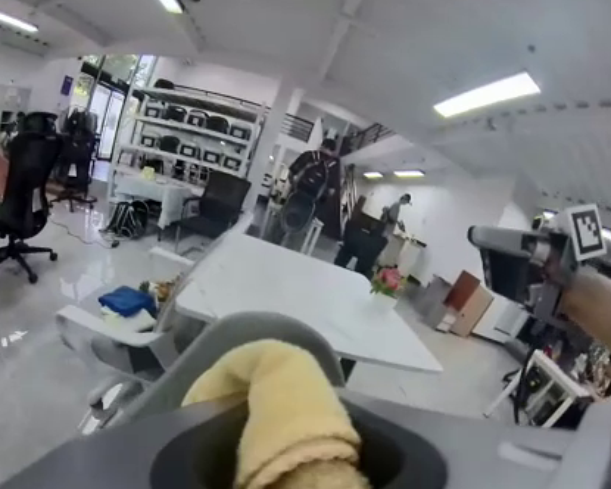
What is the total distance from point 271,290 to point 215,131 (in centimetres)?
292.3

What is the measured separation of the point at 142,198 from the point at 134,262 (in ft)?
3.207

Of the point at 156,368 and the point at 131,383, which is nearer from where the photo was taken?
the point at 156,368

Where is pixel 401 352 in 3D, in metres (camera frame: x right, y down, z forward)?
(0.259, 0.278, 0.520)

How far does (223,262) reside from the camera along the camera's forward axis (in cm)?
64.7

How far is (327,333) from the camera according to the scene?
1.605 ft

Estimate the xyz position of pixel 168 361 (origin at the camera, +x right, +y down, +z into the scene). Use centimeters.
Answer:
(-39.2, 32.7, 50.5)

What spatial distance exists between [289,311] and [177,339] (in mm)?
370

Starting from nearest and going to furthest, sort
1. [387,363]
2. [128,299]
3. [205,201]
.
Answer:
[387,363] → [128,299] → [205,201]

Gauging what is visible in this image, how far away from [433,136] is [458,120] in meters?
0.639

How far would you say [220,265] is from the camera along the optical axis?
620mm

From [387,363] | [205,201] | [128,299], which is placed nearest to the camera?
[387,363]

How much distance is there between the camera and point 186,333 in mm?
631

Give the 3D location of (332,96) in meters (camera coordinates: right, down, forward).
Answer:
(0.439, -2.344, 3.263)

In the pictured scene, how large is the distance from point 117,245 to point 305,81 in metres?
3.428

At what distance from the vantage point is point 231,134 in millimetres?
2867

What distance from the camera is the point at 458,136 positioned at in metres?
2.873

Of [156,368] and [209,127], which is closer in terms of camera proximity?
[156,368]

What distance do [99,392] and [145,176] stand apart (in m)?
2.589

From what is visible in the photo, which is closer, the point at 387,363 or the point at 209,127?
the point at 387,363

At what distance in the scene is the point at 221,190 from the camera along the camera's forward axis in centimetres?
235.2

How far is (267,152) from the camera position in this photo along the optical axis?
3375 mm

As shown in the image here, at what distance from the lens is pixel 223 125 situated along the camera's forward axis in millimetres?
2831
